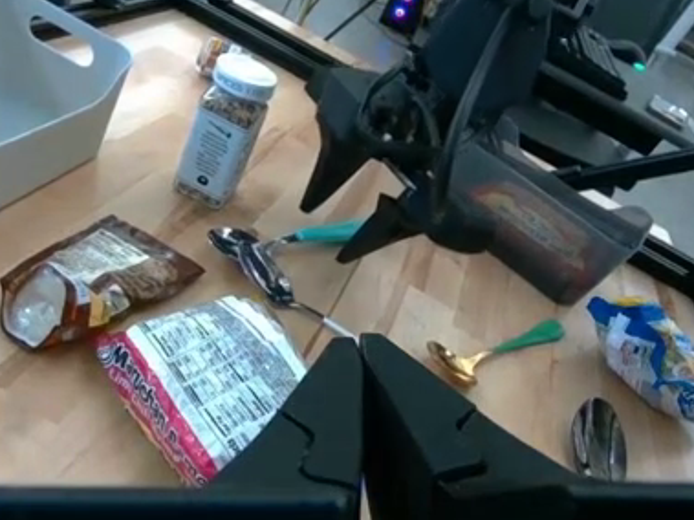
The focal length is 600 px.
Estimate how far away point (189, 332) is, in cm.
29.5
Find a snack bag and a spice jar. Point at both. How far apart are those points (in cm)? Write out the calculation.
Snack bag: pixel (650, 354), depth ~ 44.1 cm
Spice jar: pixel (231, 107), depth ~ 41.0 cm
Offset in the image plane ~ 35.7 cm
Depth offset = 44.1 - 41.0 = 3.1 cm
Straight-line distance = sqrt(offset in the image plane**2 + depth offset**2) = sqrt(35.7**2 + 3.1**2) = 35.8 cm
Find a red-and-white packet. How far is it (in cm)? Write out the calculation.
Position in the image: (204, 367)
Opposite edges: (137, 421), (273, 319)
Apparent size = sqrt((273 - 137)**2 + (421 - 319)**2) = 170 px
Real size ~ 8.2 cm
Depth = focal length * real size / apparent size = 600 * 8.2 / 170 = 28.9 cm
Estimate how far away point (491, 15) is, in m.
0.325
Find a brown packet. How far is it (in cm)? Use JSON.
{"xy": [108, 270], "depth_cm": 35.3}
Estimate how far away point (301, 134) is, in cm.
61.6
